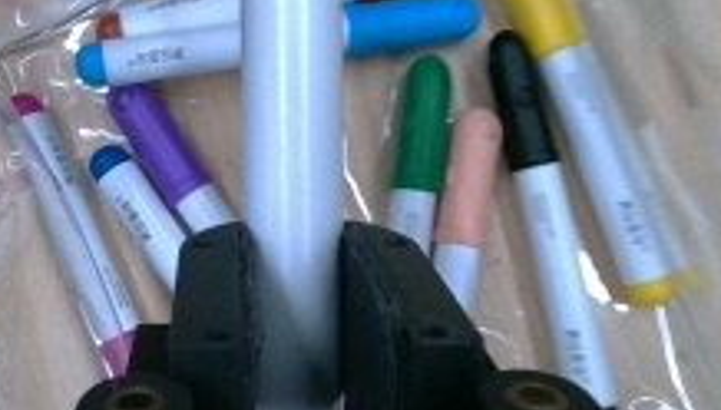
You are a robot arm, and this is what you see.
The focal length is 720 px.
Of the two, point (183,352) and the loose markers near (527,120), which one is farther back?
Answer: the loose markers near (527,120)
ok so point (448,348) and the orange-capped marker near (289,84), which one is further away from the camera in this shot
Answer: the orange-capped marker near (289,84)
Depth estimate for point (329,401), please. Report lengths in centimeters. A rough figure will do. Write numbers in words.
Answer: eleven centimetres
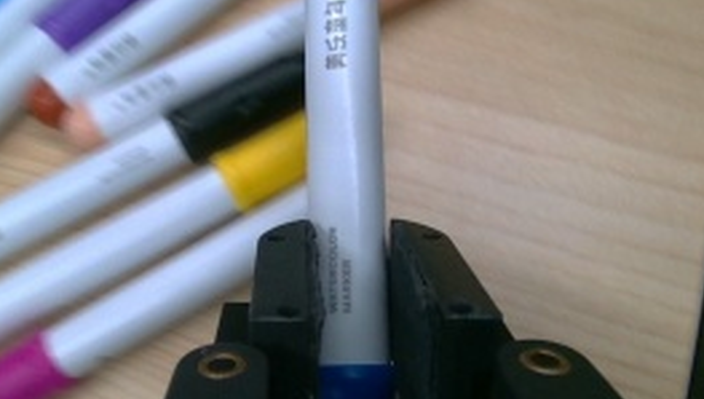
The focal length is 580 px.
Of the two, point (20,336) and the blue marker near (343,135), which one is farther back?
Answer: point (20,336)
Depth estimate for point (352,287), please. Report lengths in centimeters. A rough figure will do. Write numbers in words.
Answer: ten centimetres
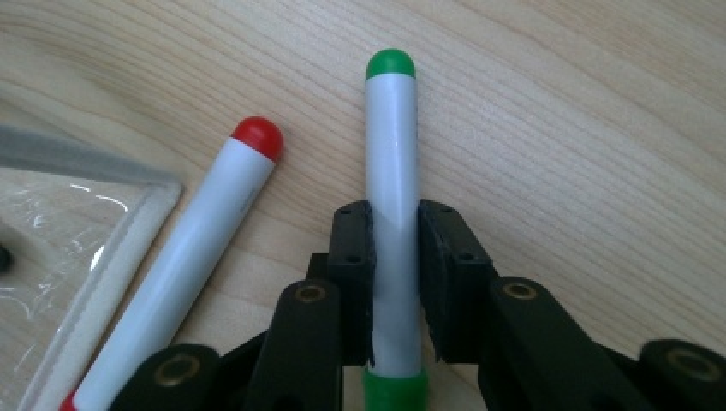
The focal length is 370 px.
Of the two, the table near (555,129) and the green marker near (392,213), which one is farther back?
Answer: the table
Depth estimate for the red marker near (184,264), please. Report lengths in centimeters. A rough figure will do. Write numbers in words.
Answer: ten centimetres
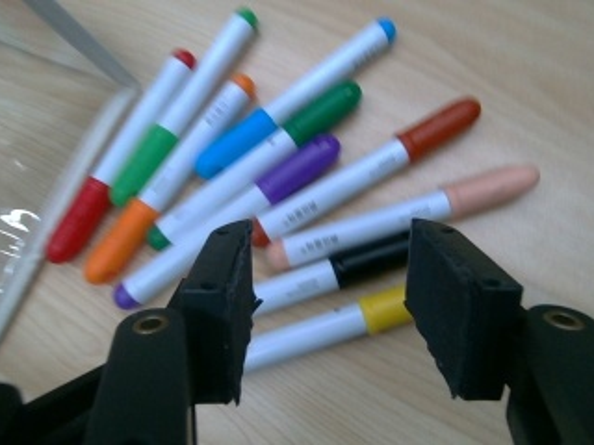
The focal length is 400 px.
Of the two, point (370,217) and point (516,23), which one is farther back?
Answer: point (516,23)
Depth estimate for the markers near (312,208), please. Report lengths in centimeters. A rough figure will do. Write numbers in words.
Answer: twenty centimetres
